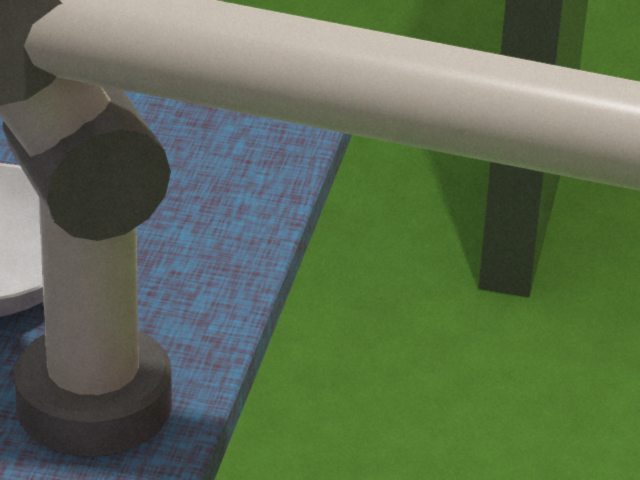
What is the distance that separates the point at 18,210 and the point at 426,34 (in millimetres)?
2125

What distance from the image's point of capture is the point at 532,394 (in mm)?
2882

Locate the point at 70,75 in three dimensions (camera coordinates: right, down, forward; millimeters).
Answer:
(-132, -87, 1189)

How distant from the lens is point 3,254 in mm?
1510

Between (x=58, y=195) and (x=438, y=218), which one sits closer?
(x=58, y=195)

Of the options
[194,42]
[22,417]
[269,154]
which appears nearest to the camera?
[194,42]

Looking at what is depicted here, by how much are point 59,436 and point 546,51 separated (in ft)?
5.165

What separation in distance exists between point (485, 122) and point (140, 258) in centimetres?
42.3

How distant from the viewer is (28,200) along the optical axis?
152.9 centimetres

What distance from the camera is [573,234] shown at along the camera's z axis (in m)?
3.169

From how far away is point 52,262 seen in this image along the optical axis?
4.272 ft

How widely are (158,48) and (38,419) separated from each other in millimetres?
289

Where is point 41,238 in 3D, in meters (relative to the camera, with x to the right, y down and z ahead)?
(-0.162, -0.001, 1.308)

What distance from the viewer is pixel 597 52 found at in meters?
3.572

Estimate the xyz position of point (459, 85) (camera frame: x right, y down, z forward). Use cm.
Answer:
(7.2, -8.0, 115.9)

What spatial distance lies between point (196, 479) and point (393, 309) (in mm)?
1681

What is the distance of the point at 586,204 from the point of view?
10.596 feet

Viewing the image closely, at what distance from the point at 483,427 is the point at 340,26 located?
1.695 m

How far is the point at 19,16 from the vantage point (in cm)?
116.4

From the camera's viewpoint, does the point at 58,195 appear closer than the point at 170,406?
Yes

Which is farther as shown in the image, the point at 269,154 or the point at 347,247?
the point at 347,247

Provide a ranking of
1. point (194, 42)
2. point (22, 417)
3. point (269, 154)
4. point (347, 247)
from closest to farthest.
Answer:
1. point (194, 42)
2. point (22, 417)
3. point (269, 154)
4. point (347, 247)

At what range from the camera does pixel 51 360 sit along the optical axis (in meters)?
1.352
